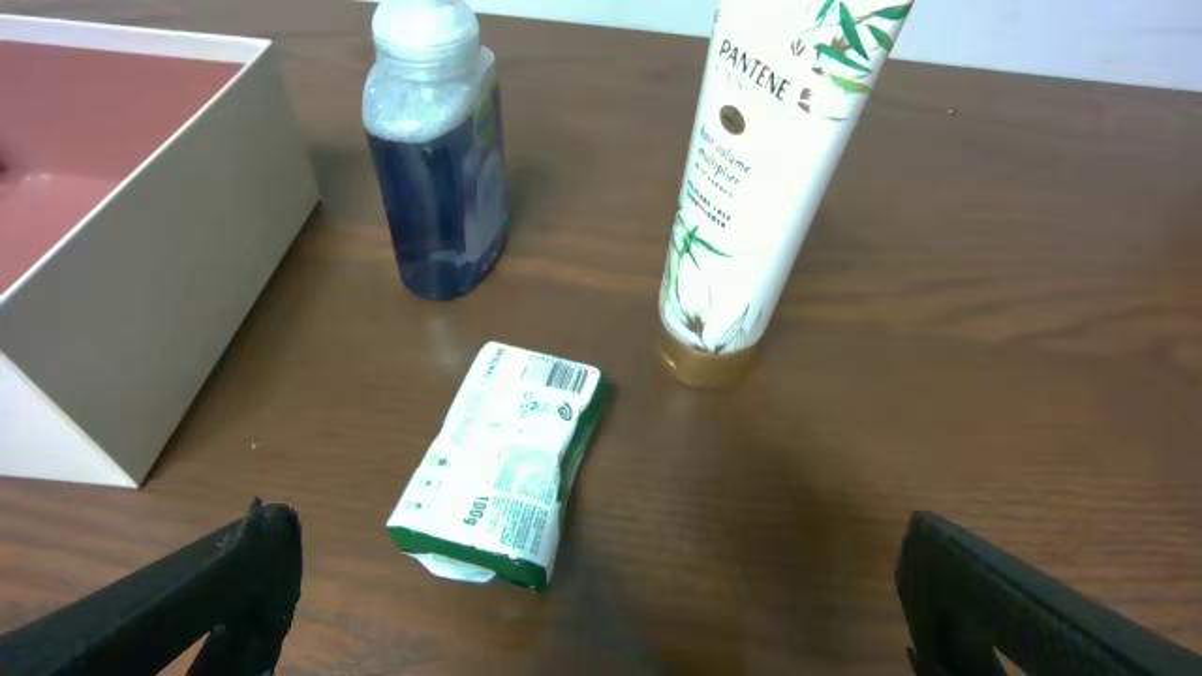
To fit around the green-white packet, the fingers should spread 51 mm.
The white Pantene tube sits 165 mm from the camera.
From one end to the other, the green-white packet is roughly 87 mm.
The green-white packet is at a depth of 197 mm.
